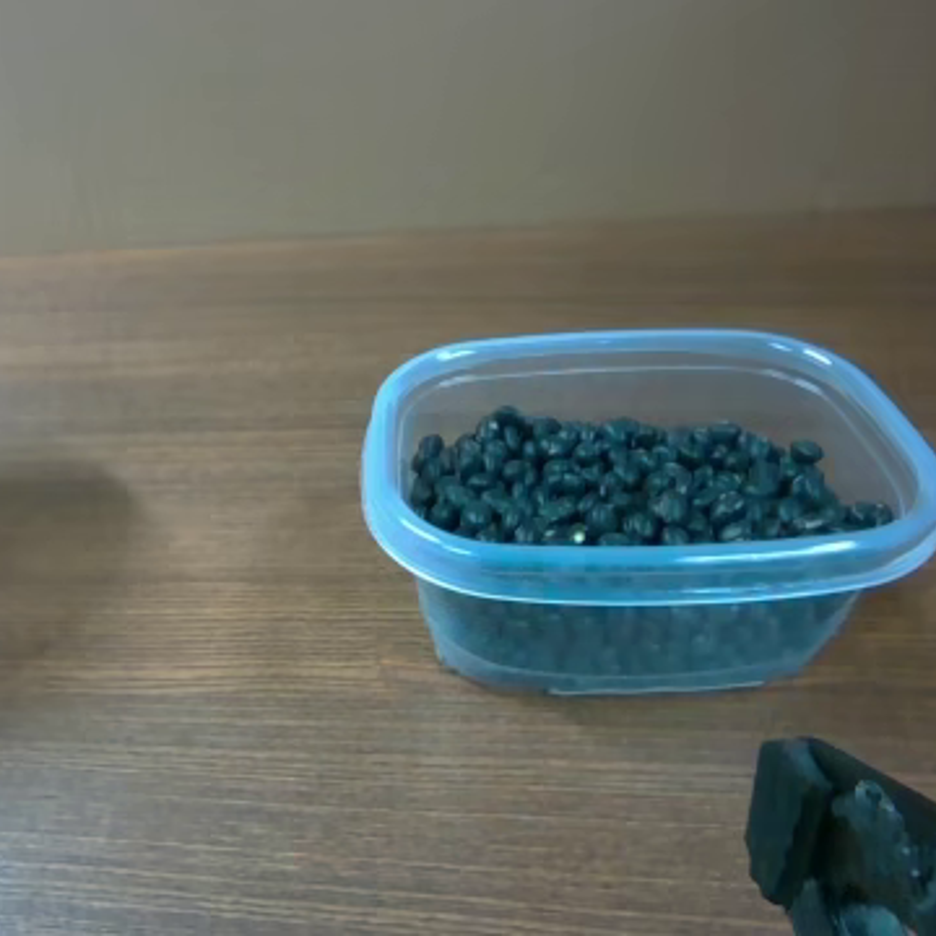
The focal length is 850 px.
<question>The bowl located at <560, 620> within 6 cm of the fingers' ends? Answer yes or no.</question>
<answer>No</answer>
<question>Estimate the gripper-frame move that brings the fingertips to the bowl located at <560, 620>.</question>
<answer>Right by 5.2 cm; down by 6.4 cm; forward by 12.3 cm</answer>
